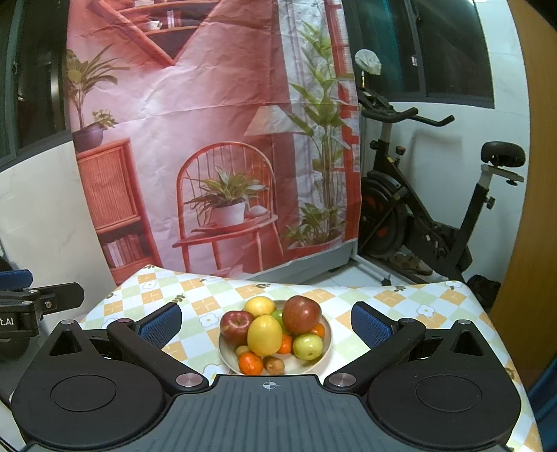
Of the mandarin and the bowl, the lower depth value goes to the mandarin.
To grasp the yellow citrus, the gripper must open about 0.06 meters.
The camera sees the green apple at a depth of 0.37 meters.
